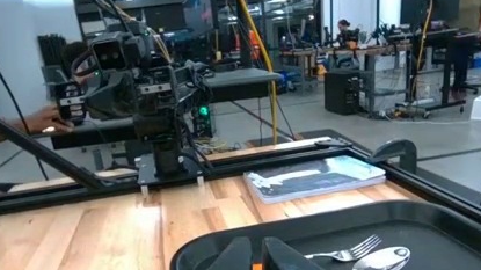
The gripper should point straight at the fork @ [351, 254]. How far must it move in each in-plane direction? I need it in cm. Tell me briefly.
Answer: 13.6 cm right and 17.2 cm down, roughly.
How much left-right adjustment before the fingers are lined up with the spoon @ [385, 261]? I need it in cm. Tell me briefly.
Answer: 16.5 cm right to line up with the spoon @ [385, 261].
how far is the spoon @ [385, 261] in front of gripper along the direction its pointing
I need it in cm. Tell me briefly.
Answer: 26.1 cm ahead.
how far do the fingers have to go forward to get to the fork @ [351, 254]
I need it in cm. Tell me briefly.
Answer: Roughly 28.6 cm ahead of the tips.
